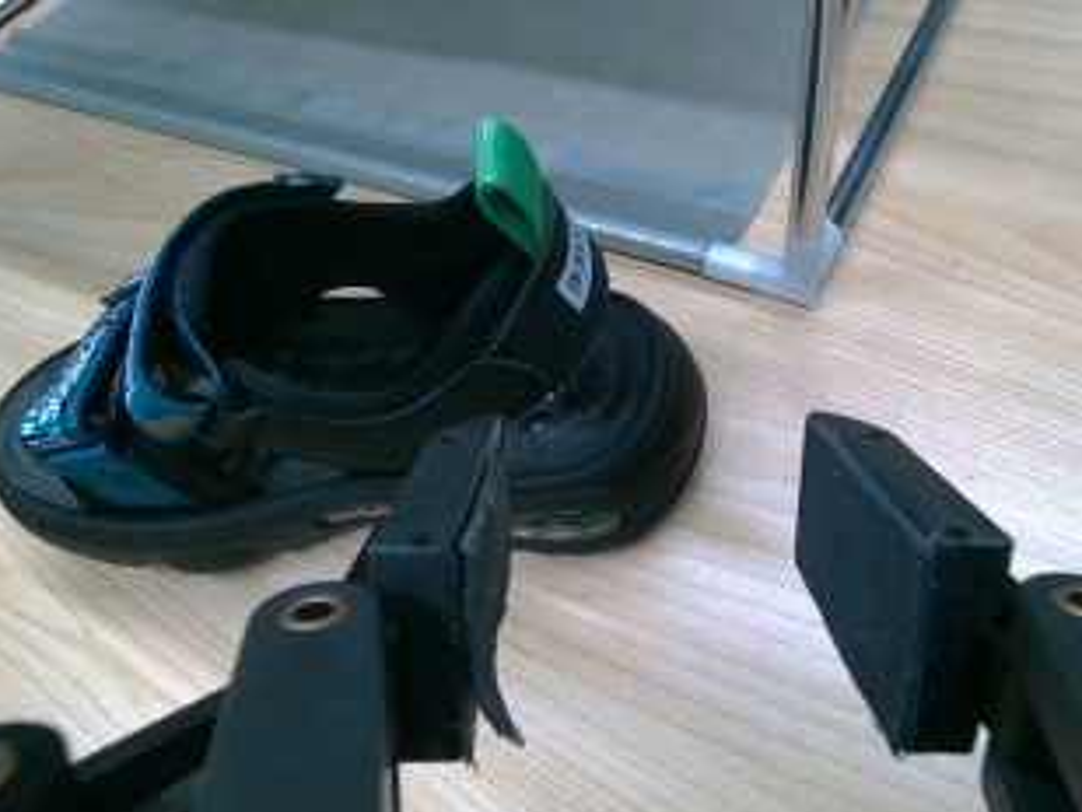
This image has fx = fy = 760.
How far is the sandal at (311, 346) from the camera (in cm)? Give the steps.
True size ≈ 17.4 cm
Edges: (49, 359), (672, 329)
Size in pixels = sqrt((672 - 49)^2 + (359 - 329)^2) = 624 px
Distance = focal length * true size / size in pixels = 760 * 17.4 / 624 = 21.2 cm
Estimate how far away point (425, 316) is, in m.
0.212
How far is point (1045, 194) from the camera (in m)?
0.240
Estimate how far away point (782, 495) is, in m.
0.199
